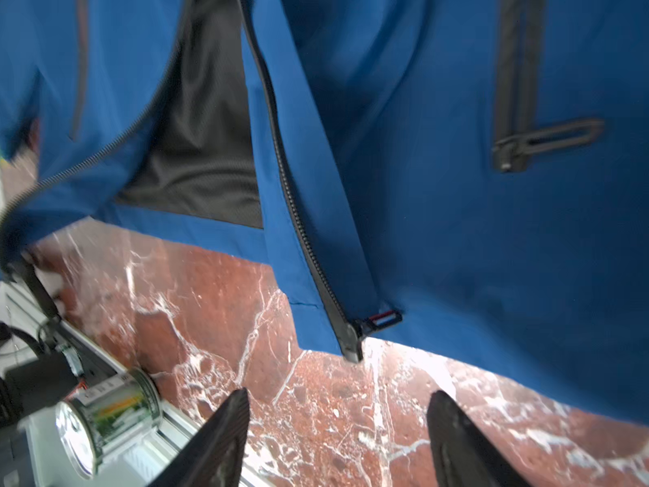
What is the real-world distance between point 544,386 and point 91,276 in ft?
1.490

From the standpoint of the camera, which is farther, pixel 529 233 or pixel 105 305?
pixel 105 305

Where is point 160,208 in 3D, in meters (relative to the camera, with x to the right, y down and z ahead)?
(-0.145, -0.029, 0.250)

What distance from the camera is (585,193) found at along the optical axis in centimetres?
10.2

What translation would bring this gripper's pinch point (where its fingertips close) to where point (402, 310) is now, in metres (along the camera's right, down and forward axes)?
(0.039, -0.018, 0.051)

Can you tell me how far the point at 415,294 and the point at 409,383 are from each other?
5.4 centimetres

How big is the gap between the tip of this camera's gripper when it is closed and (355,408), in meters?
0.099

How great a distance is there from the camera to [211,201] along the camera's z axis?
0.696ft

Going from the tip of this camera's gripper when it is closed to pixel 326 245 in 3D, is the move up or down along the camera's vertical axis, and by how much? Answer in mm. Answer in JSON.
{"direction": "up", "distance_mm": 50}

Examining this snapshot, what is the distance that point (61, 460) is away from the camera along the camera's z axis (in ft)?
1.697

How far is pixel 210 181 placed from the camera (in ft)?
0.680

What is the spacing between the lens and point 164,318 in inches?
11.02

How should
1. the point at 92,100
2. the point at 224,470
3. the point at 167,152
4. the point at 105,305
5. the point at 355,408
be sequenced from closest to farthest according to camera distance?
1. the point at 224,470
2. the point at 355,408
3. the point at 167,152
4. the point at 92,100
5. the point at 105,305

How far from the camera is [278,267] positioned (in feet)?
0.466

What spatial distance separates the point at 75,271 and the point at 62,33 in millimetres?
262

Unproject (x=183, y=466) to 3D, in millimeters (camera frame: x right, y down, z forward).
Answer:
(-32, 48, 63)

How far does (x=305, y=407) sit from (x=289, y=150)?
0.560ft

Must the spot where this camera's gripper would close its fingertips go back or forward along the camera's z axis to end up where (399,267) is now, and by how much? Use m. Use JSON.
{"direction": "forward", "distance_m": 0.048}

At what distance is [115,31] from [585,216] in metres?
0.301

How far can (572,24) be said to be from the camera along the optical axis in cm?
9.6

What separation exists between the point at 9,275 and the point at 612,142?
0.638 metres

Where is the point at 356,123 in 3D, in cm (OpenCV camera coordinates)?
(1.6, -5.6, 13.7)

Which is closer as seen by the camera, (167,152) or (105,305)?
(167,152)

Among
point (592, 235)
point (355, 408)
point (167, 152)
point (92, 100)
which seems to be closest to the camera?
point (592, 235)

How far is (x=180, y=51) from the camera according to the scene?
183mm

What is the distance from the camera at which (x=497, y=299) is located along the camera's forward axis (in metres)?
0.121

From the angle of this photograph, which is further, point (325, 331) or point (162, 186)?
point (162, 186)
